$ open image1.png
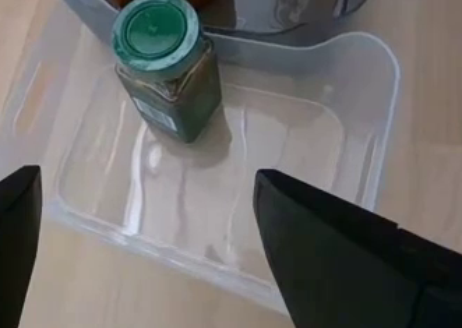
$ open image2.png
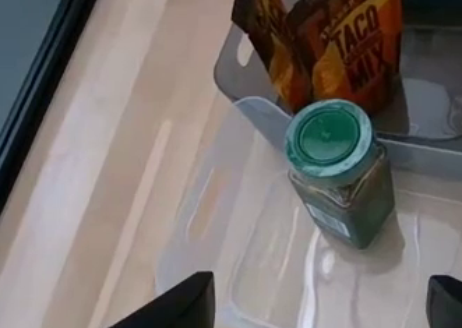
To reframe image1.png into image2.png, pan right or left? Left.
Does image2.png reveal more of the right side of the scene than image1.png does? No.
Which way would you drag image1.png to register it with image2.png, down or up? Down.
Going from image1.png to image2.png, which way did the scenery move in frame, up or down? Down.
